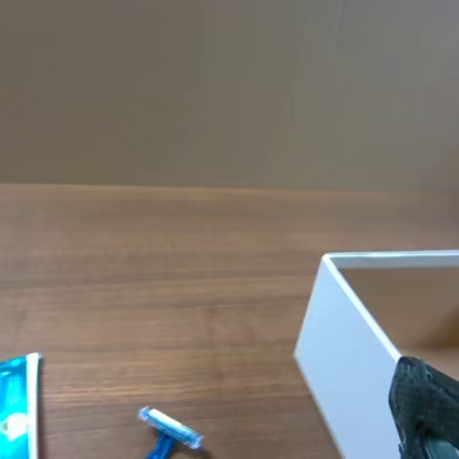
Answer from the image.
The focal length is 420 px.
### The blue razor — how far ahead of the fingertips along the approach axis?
About 4.2 inches.

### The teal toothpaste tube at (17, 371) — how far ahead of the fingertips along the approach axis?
About 6.0 inches.

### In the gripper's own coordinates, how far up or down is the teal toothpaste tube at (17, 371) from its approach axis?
In the gripper's own frame, the vertical correction needed to align with the teal toothpaste tube at (17, 371) is 5.9 inches down.

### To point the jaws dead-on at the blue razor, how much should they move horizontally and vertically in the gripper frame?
0.5 inches to the left and 6.2 inches down in the end effector's frame.

